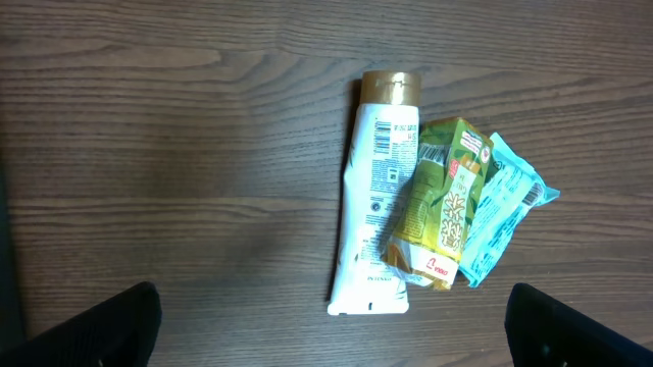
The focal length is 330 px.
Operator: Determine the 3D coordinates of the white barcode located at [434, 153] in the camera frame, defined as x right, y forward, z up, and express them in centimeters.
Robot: (8.4, 26.2, 2.5)
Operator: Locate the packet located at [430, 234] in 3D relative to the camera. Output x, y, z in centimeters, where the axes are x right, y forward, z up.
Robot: (7.5, 24.4, -3.7)
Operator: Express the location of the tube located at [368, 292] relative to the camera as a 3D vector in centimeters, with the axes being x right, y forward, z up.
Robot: (3.5, 28.6, -9.3)
